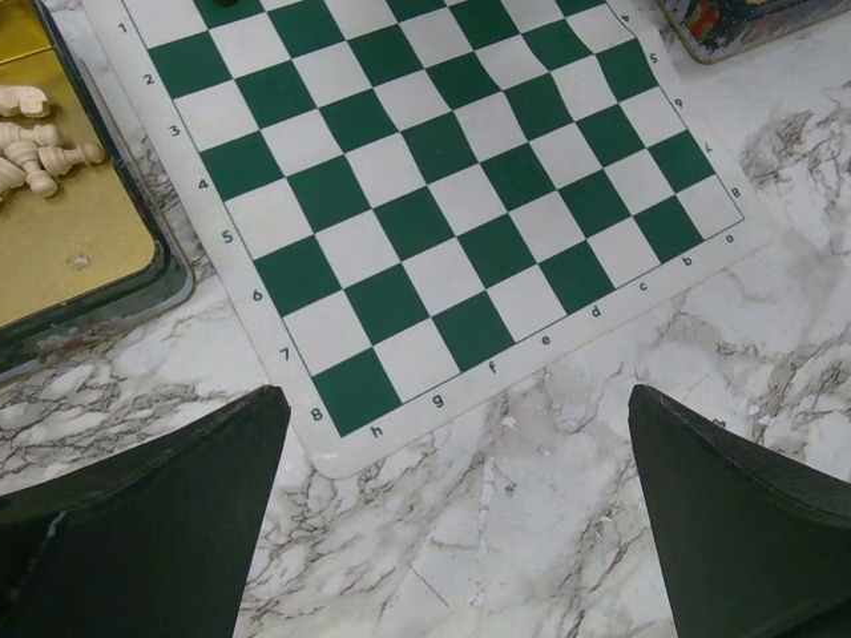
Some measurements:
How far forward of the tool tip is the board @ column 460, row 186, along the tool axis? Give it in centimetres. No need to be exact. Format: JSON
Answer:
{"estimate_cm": 21}
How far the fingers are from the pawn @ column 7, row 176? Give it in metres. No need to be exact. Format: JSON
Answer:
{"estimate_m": 0.30}
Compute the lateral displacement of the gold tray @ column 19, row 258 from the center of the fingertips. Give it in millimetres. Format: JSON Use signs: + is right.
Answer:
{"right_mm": -235}
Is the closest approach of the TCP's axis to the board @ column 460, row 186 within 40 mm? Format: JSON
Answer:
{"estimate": false}
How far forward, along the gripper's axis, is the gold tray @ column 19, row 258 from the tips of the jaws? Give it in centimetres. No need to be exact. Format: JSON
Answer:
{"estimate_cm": 14}
